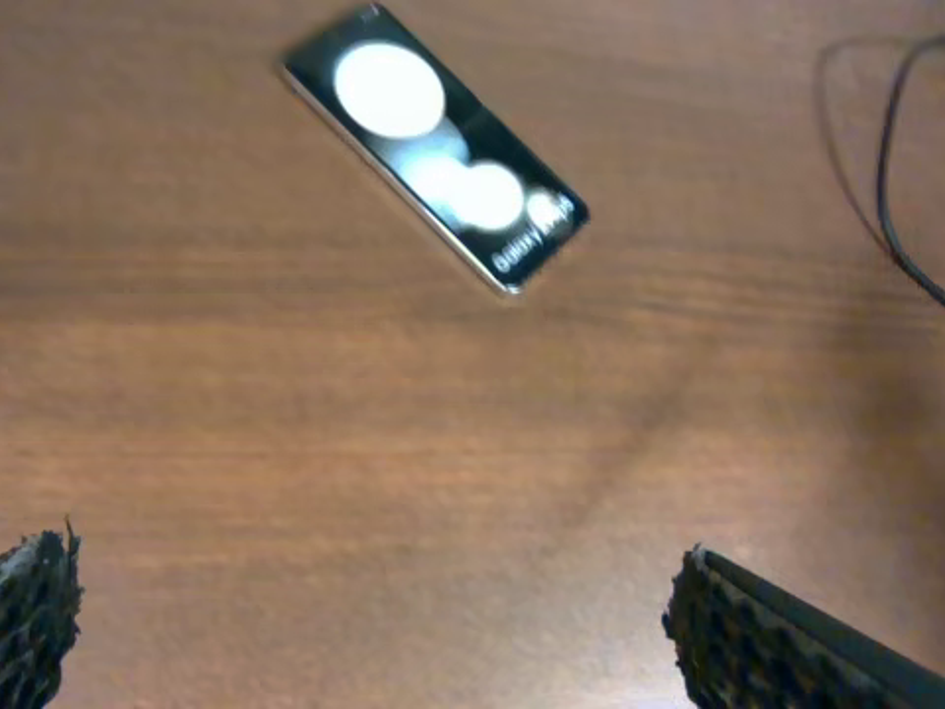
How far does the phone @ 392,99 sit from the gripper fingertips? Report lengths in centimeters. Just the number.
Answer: 28.3
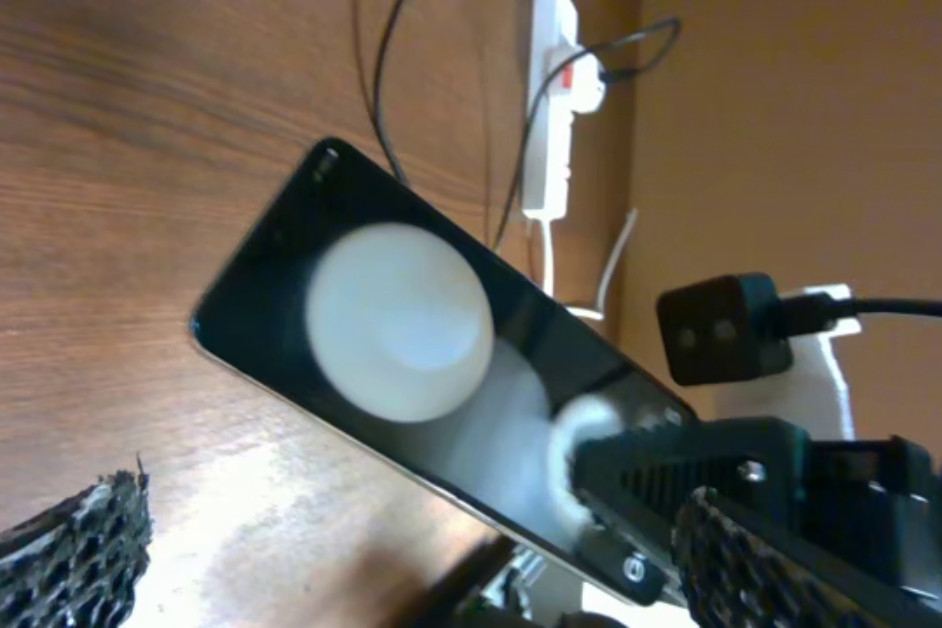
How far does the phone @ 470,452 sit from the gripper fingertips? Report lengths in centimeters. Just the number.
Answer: 6.4
